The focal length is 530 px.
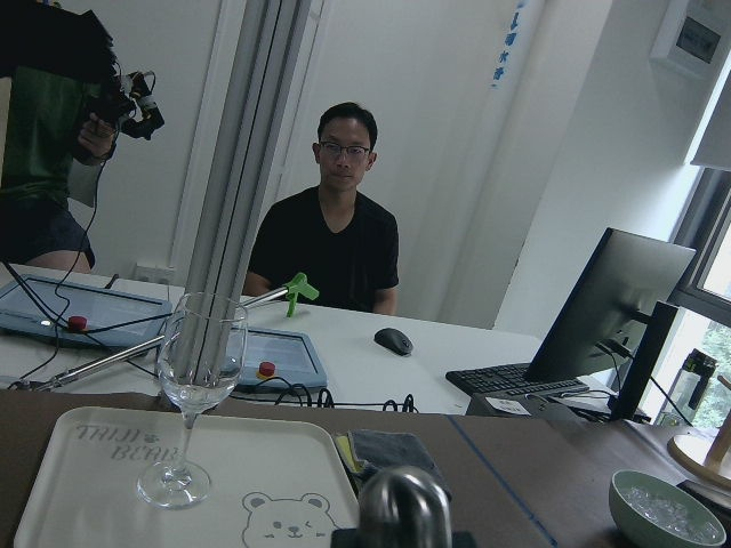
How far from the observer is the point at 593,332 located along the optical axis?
1058mm

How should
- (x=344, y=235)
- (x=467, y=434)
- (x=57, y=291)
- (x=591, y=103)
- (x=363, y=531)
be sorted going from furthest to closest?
(x=591, y=103), (x=344, y=235), (x=57, y=291), (x=467, y=434), (x=363, y=531)

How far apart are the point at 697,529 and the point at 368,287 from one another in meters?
1.19

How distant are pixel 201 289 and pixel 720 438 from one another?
941mm

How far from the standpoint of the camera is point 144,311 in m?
1.09

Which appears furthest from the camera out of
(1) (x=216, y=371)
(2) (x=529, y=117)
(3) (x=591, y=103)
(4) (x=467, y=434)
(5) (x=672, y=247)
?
(2) (x=529, y=117)

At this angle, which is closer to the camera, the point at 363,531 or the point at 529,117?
the point at 363,531

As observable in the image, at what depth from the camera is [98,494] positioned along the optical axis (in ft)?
1.61

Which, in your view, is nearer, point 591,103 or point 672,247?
point 672,247

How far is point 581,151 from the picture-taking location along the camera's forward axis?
234.0 centimetres

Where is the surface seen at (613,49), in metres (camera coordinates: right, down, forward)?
(1.044, -0.959, 2.232)

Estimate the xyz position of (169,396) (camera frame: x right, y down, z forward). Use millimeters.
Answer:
(-178, 109, 482)

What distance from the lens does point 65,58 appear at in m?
1.05

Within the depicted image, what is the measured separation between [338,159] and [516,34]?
5.040 ft

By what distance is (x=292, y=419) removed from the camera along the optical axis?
0.71m

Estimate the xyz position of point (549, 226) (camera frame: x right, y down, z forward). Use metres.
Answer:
(0.835, -0.230, 2.415)

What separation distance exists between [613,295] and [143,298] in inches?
37.97

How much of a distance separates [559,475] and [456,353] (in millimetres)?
686

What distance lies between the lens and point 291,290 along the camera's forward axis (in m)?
1.31

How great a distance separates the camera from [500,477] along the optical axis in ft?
2.35

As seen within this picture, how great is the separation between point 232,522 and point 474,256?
7.544 ft

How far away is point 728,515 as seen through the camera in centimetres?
75.0

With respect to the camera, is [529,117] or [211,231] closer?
[211,231]
